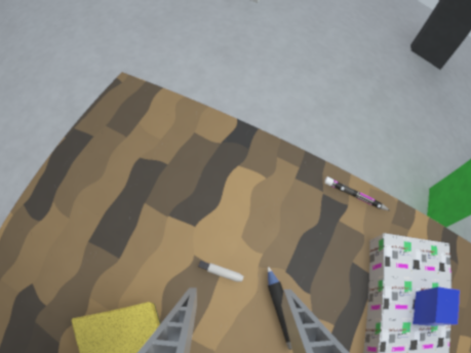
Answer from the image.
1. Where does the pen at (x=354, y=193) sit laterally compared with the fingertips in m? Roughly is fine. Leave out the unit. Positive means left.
-0.17
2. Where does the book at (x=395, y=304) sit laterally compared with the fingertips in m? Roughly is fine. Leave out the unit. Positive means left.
-0.20
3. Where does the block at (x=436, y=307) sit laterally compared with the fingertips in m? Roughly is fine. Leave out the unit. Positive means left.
-0.24
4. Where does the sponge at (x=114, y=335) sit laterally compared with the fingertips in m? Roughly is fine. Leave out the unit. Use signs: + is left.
0.12
